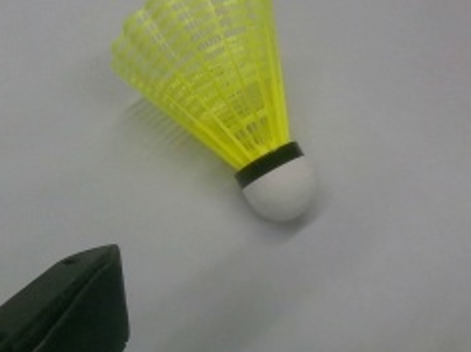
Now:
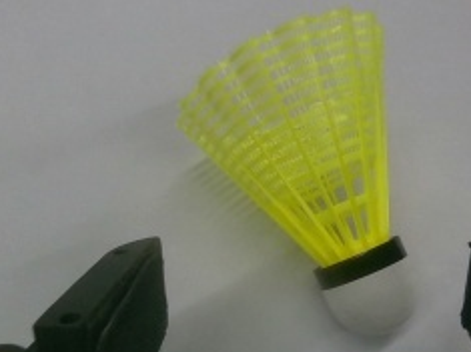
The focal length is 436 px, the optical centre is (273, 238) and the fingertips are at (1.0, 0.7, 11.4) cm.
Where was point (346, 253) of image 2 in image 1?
[255, 156]
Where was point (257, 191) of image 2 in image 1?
[181, 115]
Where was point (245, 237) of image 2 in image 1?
[179, 159]
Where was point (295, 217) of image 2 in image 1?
[214, 133]
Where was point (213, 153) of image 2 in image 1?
[143, 88]
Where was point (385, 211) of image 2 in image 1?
[284, 121]
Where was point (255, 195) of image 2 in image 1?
[181, 118]
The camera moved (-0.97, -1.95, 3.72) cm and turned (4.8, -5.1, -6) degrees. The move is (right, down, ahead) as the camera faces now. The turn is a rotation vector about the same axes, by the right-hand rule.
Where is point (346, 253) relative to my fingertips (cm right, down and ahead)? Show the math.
In image 1: (255, 156)
Lens distortion: small
With the camera's turn undone = (255, 156) rotated by (-4.8, 5.1, 6) degrees = (300, 194)
Disparity in y = 194 − 253 = -59 px
Pixels from centre = 194 − 238 = -44 px
Depth = (focal length × move down − pixels from centre × move ahead) ÷ disparity = (436 × (-1.95) − (-44) × 3.72) ÷ (-59) = (-850.2 − (-163.68)) ÷ (-59) = -686.52 ÷ (-59) = 11.6 cm
Right of the camera = (x − centre x) × depth ÷ focal length = (346 − 273) × 11.6 ÷ 436 = 1.9 cm
Down from the camera = (y − centre y) × depth ÷ focal length = (253 − 238) × 11.6 ÷ 436 = 0.4 cm
From the fingertips = (right, down, depth) − fingertips = (1.9, 0.4, 11.6) − (1.0, 0.7, 11.4) = (0.9, -0.3, 0.2) cm
Is that point where the fingertips would close? yes
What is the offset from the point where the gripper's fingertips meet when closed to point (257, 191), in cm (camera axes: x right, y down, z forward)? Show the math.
In image 1: (181, 115)
Lens distortion: small
With the camera's turn undone = (181, 115) rotated by (-4.8, 5.1, 6) degrees = (233, 148)
Disparity in y = 148 − 191 = -43 px
Pixels from centre = 148 − 238 = -90 px
Depth = (focal length × move down − pixels from centre × move ahead) ÷ disparity = (436 × (-1.95) − (-90) × 3.72) ÷ (-43) = (-850.2 − (-334.8)) ÷ (-43) = -515.4 ÷ (-43) = 12.0 cm
Right of the camera = (x − centre x) × depth ÷ focal length = (257 − 273) × 12.0 ÷ 436 = -0.4 cm
Down from the camera = (y − centre y) × depth ÷ focal length = (191 − 238) × 12.0 ÷ 436 = -1.3 cm
From the fingertips = (right, down, depth) − fingertips = (-0.4, -1.3, 12.0) − (1.0, 0.7, 11.4) = (-1.4, -2.0, 0.6) cm
Is that point where the fingertips would close? maybe
